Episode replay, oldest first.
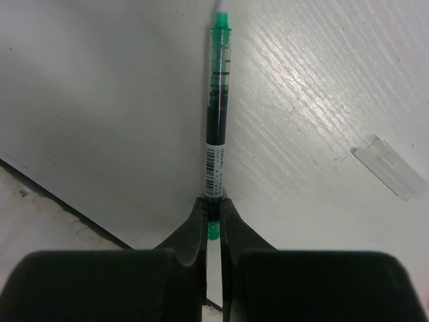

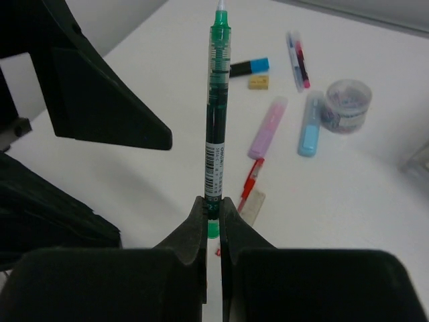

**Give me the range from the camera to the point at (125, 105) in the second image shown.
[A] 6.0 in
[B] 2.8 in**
A

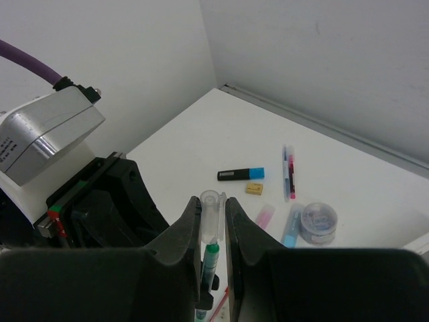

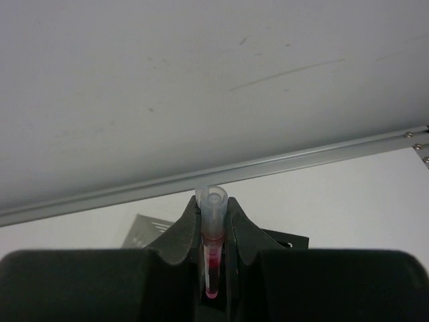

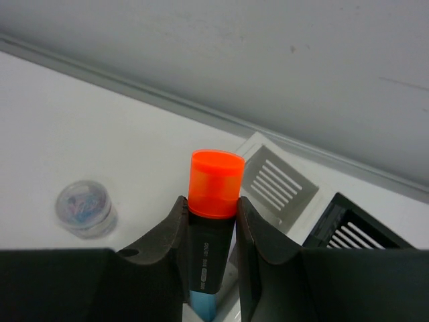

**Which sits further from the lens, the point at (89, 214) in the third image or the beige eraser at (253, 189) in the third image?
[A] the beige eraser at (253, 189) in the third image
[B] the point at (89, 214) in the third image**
A

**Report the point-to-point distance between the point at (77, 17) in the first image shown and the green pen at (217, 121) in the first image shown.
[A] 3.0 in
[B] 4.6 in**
A

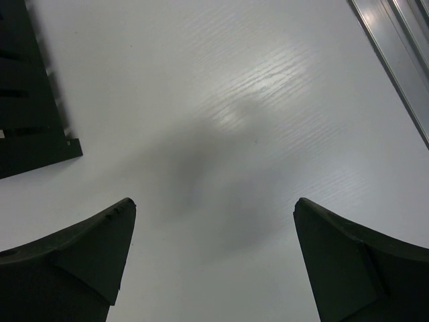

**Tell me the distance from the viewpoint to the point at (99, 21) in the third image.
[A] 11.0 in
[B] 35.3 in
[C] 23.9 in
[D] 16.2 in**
C

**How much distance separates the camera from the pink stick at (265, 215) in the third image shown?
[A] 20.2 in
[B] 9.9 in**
A

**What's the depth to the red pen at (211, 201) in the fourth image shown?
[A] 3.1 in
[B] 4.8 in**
B

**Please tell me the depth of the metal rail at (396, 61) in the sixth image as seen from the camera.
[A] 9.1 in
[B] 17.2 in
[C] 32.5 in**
A

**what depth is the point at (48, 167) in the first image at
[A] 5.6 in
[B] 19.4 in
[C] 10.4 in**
A

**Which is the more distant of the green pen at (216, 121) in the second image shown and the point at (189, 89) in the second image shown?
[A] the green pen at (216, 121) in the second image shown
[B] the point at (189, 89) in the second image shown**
B

